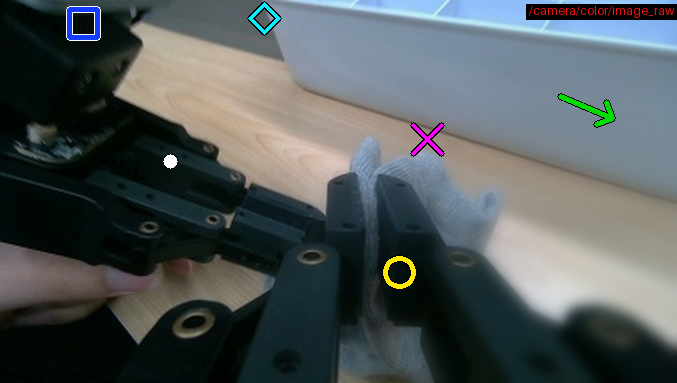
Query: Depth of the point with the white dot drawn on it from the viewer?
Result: 15.2 cm
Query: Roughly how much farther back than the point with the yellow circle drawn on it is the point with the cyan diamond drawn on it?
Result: 30.6 cm
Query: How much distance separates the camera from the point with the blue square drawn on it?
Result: 12.0 cm
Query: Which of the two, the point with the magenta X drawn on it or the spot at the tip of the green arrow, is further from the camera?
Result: The point with the magenta X drawn on it
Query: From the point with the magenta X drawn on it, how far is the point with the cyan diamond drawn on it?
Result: 26.2 cm
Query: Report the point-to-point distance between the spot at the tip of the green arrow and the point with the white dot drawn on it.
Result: 19.5 cm
